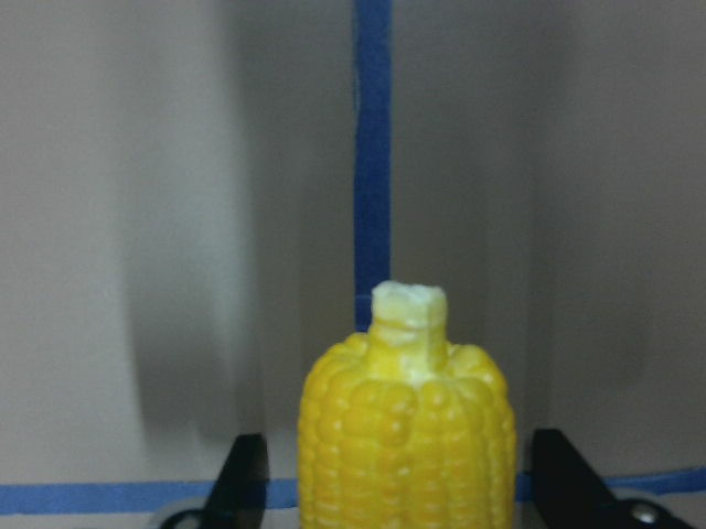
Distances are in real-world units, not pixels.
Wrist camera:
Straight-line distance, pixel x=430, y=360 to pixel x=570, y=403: 6.3 cm.
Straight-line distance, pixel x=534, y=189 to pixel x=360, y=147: 4.9 cm.
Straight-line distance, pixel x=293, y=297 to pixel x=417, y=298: 4.3 cm.
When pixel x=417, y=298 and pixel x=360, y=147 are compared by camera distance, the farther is pixel x=360, y=147.
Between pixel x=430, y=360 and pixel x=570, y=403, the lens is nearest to pixel x=430, y=360.
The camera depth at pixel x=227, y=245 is 14.0 cm.
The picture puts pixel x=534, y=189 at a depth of 14.0 cm.
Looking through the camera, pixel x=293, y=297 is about 14.3 cm away.
